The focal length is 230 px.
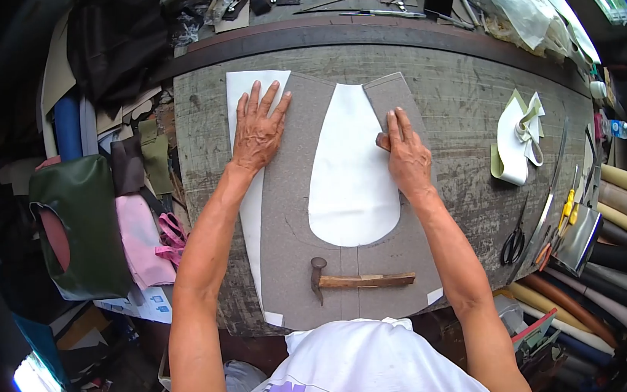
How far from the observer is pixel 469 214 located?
1.535 feet

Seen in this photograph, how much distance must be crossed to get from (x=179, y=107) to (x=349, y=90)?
0.350 metres

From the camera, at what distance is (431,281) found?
504 millimetres

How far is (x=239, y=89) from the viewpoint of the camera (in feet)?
1.325

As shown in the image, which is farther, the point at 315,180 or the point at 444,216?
the point at 315,180

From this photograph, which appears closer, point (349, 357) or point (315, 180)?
point (349, 357)

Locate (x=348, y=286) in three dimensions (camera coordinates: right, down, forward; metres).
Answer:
(0.075, 0.194, 0.475)

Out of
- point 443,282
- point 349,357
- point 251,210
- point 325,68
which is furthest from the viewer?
point 251,210

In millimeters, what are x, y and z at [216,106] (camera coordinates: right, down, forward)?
(-194, -177, 411)

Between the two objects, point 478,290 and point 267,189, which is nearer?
point 478,290

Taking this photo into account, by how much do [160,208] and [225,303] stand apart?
0.278 m

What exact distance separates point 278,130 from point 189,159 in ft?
0.663

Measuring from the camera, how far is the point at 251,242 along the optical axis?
0.470 meters

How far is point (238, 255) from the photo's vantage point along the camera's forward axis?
0.477 m

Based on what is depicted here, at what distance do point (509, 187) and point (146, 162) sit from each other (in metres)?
0.896

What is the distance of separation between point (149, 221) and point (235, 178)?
0.901ft

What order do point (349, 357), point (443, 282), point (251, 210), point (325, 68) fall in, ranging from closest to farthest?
point (349, 357)
point (443, 282)
point (325, 68)
point (251, 210)

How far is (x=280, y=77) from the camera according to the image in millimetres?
402

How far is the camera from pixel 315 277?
18.27 inches

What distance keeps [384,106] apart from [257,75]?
0.252 metres

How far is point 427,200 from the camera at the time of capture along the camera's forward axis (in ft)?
1.213

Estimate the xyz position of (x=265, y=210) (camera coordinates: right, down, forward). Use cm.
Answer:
(-9.5, 2.9, 45.3)

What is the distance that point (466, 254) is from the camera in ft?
1.040
